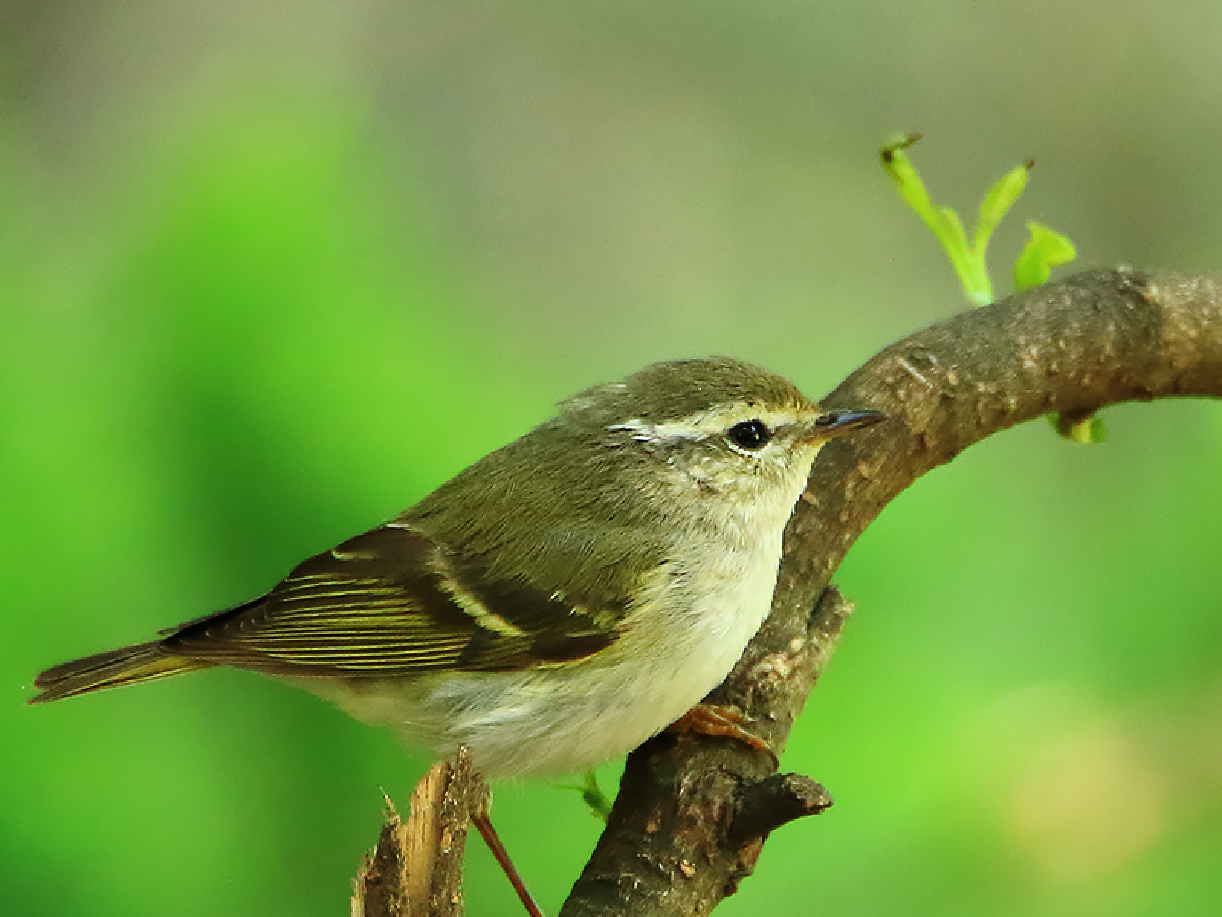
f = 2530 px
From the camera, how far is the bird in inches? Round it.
~11 inches
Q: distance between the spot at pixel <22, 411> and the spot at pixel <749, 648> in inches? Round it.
~4 inches
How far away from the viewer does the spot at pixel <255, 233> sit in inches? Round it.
~13 inches
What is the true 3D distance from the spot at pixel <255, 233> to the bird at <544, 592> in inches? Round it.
~3 inches
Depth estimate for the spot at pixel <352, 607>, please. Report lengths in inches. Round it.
~11 inches
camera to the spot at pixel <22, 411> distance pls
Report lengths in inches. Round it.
~12 inches
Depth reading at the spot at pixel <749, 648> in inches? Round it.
~11 inches
